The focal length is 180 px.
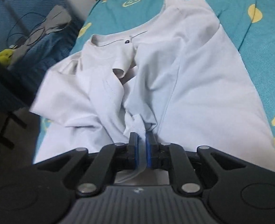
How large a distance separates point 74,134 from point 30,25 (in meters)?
1.19

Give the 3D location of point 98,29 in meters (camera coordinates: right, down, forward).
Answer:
(-0.115, -0.239, 0.468)

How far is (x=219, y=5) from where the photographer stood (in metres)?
0.28

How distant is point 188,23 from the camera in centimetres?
21.7

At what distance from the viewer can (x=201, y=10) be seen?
0.708 ft

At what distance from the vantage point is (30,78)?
90.0 cm

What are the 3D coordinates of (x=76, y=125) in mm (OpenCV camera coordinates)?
(-68, 16, 191)

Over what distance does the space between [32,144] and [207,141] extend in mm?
1215

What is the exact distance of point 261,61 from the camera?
0.18 meters

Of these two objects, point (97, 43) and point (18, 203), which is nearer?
point (18, 203)

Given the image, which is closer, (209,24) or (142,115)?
(142,115)

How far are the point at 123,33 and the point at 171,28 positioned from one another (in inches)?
6.12

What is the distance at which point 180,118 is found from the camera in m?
0.15

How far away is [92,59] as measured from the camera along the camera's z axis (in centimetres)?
32.9

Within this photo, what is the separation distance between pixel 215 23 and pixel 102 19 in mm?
411

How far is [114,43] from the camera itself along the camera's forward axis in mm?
355

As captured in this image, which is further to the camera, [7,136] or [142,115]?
[7,136]
